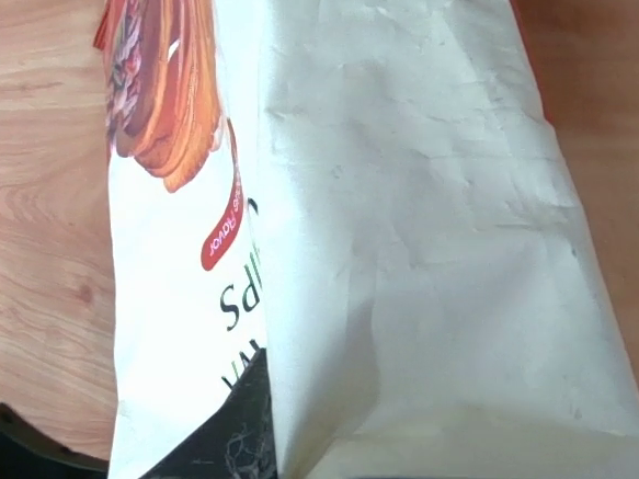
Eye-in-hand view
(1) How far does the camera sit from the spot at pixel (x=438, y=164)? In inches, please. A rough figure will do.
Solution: From the lens, the spot at pixel (x=438, y=164) is about 4 inches away.
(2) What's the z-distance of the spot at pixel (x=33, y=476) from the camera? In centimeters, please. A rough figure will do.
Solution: The range from the camera to the spot at pixel (x=33, y=476) is 29 centimeters.
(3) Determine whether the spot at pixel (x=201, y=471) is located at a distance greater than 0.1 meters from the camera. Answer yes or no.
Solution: no
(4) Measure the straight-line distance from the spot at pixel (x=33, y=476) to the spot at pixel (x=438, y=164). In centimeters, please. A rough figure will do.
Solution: The real-world distance between the spot at pixel (x=33, y=476) and the spot at pixel (x=438, y=164) is approximately 25 centimeters.
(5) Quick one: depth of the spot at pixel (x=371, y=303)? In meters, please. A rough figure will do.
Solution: The spot at pixel (x=371, y=303) appears at a camera distance of 0.10 meters.
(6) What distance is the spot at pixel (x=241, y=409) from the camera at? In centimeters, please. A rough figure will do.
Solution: The range from the camera to the spot at pixel (x=241, y=409) is 11 centimeters.
